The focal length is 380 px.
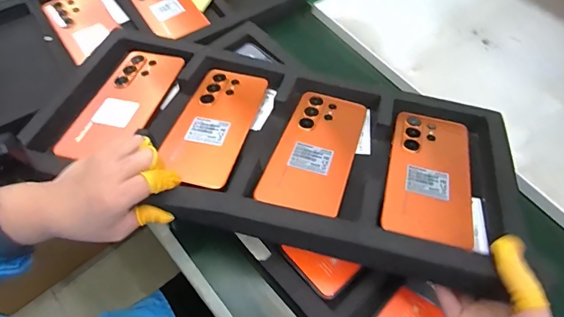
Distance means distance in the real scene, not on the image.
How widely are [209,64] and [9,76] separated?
0.930 feet

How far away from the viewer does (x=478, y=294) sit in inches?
12.08

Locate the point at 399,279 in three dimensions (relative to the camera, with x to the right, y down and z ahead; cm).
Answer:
(11.6, 12.0, 37.2)

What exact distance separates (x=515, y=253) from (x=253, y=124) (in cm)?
27.0

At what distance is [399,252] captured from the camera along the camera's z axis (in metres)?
0.294

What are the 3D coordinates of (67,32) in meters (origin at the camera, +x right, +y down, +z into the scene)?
(-0.306, -0.180, 0.538)

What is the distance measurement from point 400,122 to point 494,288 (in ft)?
0.627

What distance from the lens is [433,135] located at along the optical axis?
16.04 inches

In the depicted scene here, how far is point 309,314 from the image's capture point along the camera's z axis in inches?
14.12

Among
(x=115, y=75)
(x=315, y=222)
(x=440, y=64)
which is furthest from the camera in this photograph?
(x=440, y=64)

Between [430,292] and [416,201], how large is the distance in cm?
10.0

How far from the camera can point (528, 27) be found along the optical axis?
1.876ft

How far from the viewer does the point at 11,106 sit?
1.534 feet

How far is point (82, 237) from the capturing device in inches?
12.65

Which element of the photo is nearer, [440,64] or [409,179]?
[409,179]

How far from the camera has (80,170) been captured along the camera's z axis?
326 millimetres

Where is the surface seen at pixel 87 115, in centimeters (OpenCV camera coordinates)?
(-21.3, -4.7, 41.2)

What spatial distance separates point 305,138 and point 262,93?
9.1cm

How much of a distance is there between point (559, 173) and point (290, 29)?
0.407m

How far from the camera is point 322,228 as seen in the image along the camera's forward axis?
30.9cm

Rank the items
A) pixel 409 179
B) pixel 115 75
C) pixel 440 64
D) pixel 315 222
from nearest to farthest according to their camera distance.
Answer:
pixel 315 222 → pixel 409 179 → pixel 115 75 → pixel 440 64

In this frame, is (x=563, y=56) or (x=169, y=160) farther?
(x=563, y=56)

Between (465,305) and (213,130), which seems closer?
(465,305)
